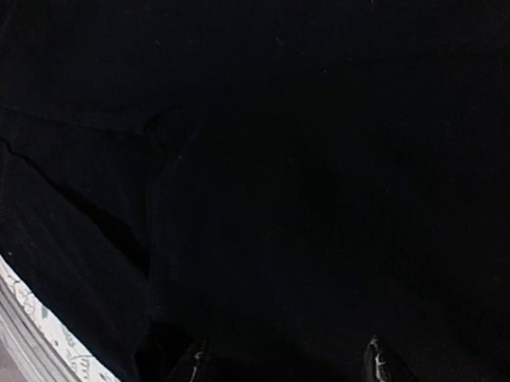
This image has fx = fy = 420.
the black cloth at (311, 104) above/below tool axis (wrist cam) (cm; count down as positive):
-4.5
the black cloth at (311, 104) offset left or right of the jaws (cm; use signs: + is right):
+0.7
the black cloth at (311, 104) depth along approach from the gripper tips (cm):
5.3
